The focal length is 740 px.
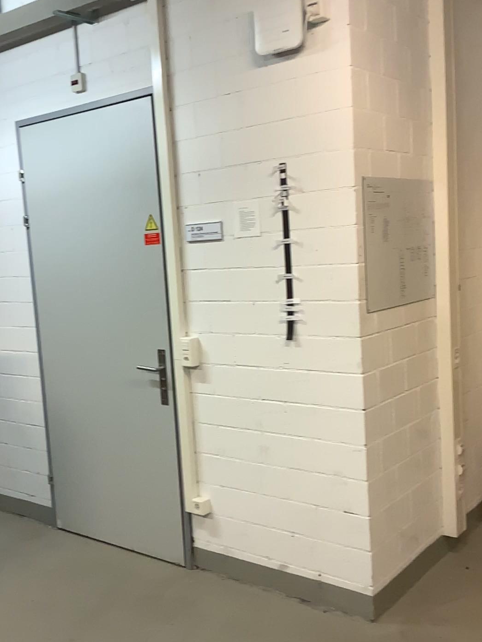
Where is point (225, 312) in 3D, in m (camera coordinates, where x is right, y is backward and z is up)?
(-0.07, -3.35, 0.04)

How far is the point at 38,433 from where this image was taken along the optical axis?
14.2 ft

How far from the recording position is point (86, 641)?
9.81 ft

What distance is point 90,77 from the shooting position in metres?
3.71

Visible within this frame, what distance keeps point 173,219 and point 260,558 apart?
64.2 inches

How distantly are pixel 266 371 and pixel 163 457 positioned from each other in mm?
817

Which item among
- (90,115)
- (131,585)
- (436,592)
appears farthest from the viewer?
(90,115)

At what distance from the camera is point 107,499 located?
3.99 metres

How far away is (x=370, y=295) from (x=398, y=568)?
48.8 inches

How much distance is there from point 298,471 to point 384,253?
1011mm

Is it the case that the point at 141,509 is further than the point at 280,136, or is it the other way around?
the point at 141,509

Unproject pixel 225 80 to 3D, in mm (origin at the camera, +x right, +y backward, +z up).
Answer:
(-68, -3184, 1037)

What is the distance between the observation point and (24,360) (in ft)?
14.1

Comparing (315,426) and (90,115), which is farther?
(90,115)

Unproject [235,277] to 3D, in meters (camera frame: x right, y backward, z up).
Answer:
(-0.02, -3.28, 0.19)

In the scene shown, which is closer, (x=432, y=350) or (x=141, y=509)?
(x=432, y=350)

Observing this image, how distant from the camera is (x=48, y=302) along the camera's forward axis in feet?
13.5

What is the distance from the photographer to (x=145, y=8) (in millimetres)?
3427

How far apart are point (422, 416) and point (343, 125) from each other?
137 cm

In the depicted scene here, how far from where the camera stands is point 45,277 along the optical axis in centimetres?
409

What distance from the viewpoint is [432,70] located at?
327 centimetres

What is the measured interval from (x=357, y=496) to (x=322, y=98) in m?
1.60

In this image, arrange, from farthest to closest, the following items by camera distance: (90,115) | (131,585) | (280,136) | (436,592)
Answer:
(90,115), (131,585), (436,592), (280,136)
